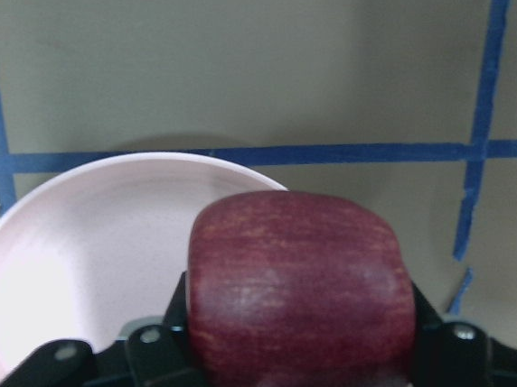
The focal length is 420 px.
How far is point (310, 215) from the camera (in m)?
0.123
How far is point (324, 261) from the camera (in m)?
0.113
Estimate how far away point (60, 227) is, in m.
0.202
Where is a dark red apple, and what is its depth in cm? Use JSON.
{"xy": [301, 304], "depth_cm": 10.8}
